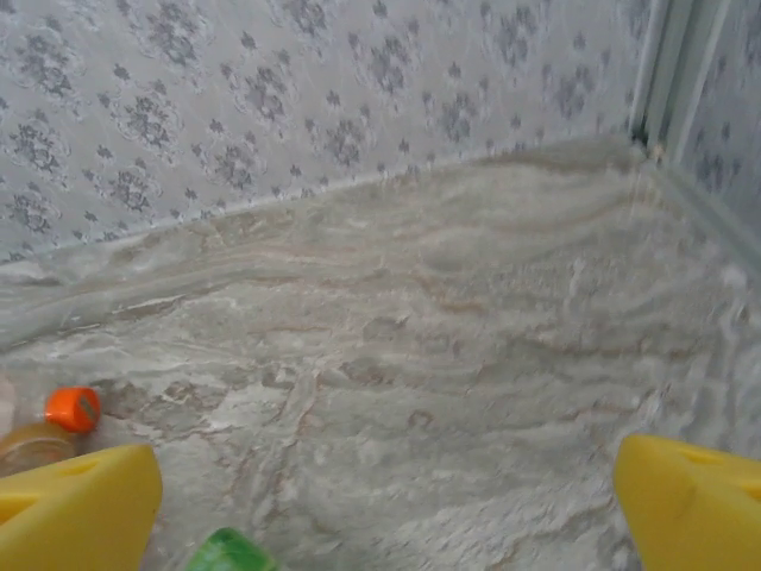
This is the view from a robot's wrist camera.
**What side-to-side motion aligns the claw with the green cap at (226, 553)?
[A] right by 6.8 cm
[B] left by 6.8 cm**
[B]

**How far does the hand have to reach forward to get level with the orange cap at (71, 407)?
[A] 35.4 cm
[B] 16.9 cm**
[B]

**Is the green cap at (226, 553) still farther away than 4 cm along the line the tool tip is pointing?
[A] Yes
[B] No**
[A]

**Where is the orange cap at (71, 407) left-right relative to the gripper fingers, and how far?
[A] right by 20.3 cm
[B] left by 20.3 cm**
[B]

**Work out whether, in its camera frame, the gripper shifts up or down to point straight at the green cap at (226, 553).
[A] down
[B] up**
[A]

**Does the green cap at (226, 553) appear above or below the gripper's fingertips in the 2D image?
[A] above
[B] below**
[B]

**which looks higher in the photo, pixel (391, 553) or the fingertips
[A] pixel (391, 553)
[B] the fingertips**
[B]

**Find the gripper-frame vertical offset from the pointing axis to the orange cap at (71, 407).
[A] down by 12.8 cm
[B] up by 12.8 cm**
[A]

